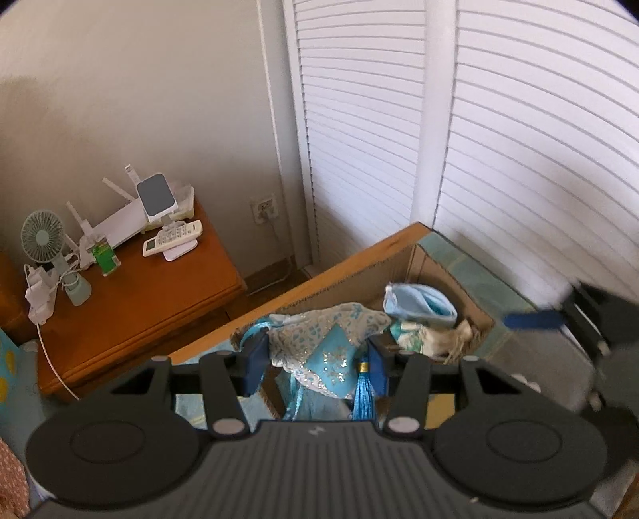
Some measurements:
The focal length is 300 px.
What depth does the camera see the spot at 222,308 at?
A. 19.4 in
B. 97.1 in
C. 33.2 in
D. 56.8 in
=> A. 19.4 in
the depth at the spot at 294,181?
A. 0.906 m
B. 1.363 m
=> A. 0.906 m
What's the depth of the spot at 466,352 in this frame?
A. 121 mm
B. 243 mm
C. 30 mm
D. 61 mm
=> B. 243 mm
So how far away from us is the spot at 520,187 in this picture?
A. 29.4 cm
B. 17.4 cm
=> A. 29.4 cm
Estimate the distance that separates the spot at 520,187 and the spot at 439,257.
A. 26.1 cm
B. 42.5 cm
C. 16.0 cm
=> C. 16.0 cm
